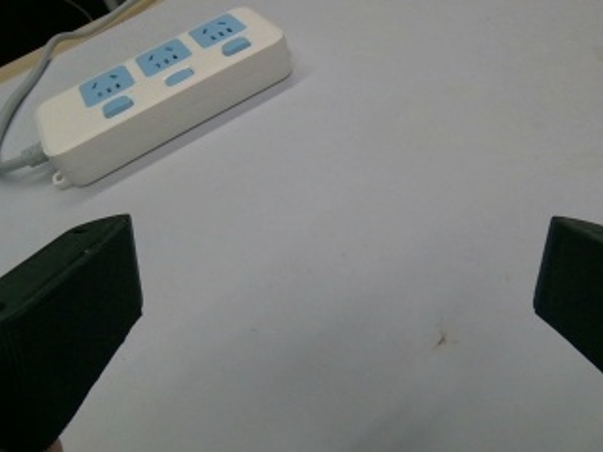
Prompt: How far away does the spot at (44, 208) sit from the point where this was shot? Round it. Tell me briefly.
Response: Seen from the camera, the spot at (44, 208) lies at a depth of 25 cm.

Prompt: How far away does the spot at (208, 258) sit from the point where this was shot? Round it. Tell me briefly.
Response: Seen from the camera, the spot at (208, 258) lies at a depth of 20 cm.

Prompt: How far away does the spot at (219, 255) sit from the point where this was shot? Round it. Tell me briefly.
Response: Seen from the camera, the spot at (219, 255) lies at a depth of 20 cm.

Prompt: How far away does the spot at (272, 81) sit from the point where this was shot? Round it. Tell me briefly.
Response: Seen from the camera, the spot at (272, 81) lies at a depth of 28 cm.

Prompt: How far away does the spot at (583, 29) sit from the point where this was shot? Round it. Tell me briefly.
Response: Seen from the camera, the spot at (583, 29) lies at a depth of 25 cm.

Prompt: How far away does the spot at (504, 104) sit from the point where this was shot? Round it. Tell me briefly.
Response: Seen from the camera, the spot at (504, 104) lies at a depth of 22 cm.

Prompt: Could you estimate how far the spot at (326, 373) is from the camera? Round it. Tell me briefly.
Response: Seen from the camera, the spot at (326, 373) lies at a depth of 16 cm.

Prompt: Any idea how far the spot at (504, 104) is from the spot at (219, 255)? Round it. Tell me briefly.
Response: Measured point to point, the spot at (504, 104) and the spot at (219, 255) are 17 cm apart.

